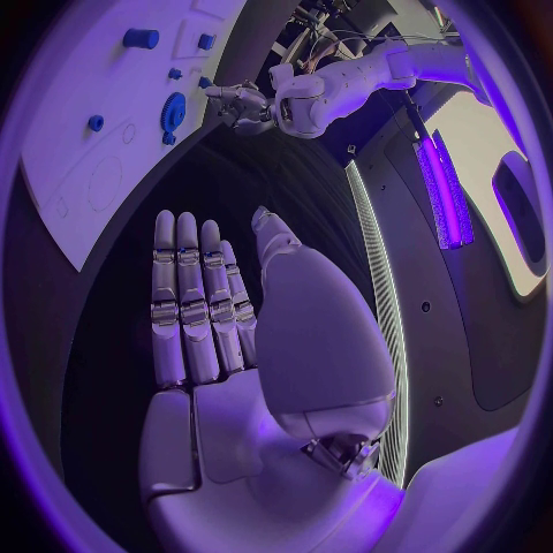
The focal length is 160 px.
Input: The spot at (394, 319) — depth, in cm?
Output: Close to 110.1 centimeters.
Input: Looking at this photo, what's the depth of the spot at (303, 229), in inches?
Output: It's about 40.2 inches away.
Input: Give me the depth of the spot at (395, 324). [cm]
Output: 107.9 centimeters from the camera.
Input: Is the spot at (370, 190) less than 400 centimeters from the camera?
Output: yes
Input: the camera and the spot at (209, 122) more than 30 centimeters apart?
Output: yes
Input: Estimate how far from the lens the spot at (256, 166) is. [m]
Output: Roughly 0.943 meters from the viewpoint.
